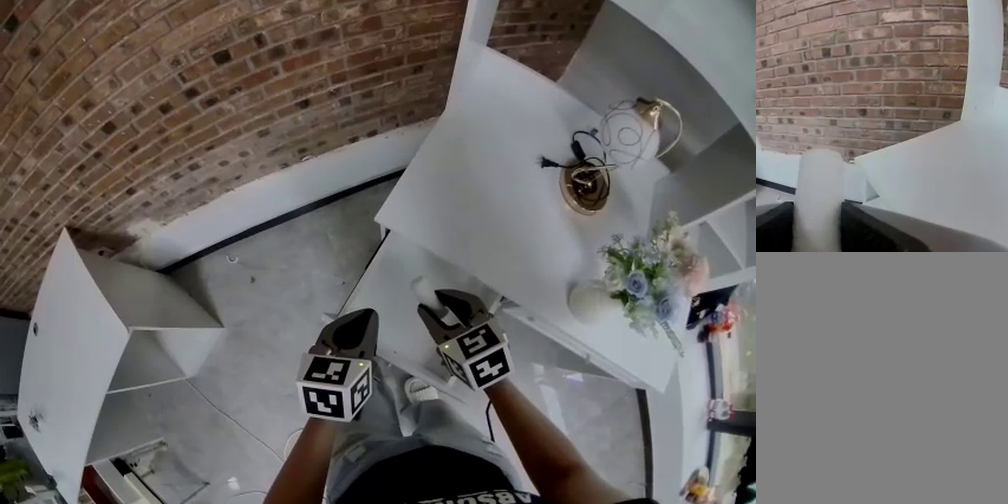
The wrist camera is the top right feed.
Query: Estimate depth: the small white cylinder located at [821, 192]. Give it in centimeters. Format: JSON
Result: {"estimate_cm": 9.5}
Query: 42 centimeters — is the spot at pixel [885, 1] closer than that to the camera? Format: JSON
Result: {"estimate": false}
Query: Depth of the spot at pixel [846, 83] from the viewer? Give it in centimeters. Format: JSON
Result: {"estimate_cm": 74.2}
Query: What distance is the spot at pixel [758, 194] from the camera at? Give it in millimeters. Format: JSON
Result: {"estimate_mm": 998}
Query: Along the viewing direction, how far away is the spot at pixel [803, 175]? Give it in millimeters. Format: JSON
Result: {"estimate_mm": 97}
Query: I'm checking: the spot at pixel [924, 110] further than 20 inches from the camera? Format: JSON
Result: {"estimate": true}
